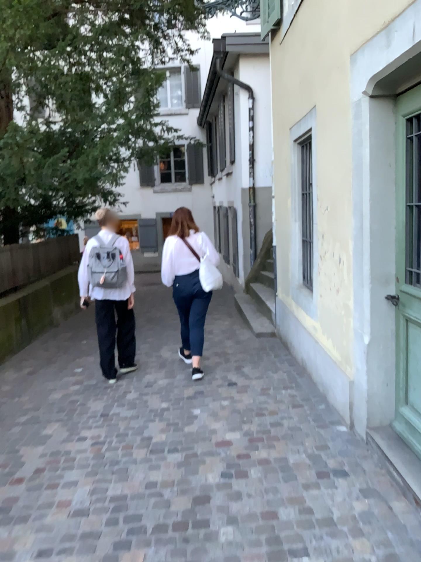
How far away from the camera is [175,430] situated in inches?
136

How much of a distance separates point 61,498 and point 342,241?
7.74ft

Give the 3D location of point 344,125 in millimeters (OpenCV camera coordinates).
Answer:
(820, -911, 2863)

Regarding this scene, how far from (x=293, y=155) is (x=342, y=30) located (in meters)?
1.92

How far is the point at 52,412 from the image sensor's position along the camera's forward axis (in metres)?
4.02

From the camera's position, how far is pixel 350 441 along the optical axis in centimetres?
302

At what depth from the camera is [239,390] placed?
4.15 meters

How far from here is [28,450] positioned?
11.0ft

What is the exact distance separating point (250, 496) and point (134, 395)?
1.96m

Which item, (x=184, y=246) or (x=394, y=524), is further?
(x=184, y=246)

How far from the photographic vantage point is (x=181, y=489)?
8.71 feet

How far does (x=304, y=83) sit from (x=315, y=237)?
4.16ft

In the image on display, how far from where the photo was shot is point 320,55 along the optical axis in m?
3.32

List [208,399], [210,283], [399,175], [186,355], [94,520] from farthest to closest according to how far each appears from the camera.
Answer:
[186,355]
[210,283]
[208,399]
[399,175]
[94,520]

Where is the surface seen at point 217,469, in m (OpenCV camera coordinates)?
(0.05, 1.17, 2.83)

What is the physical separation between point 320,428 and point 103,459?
148 centimetres

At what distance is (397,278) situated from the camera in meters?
2.72

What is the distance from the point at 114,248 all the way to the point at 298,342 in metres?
2.07

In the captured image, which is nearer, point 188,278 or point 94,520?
point 94,520

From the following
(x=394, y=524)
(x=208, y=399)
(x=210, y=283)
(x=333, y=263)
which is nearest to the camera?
(x=394, y=524)

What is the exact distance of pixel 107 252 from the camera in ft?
14.8

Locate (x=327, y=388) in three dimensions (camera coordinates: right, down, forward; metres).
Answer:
(0.93, 0.90, 3.74)
